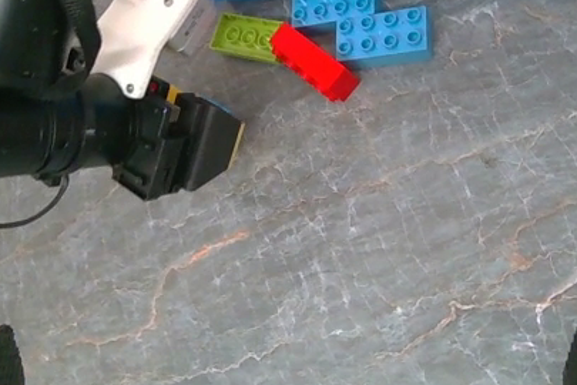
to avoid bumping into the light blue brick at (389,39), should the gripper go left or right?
left
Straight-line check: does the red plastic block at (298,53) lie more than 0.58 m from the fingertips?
no
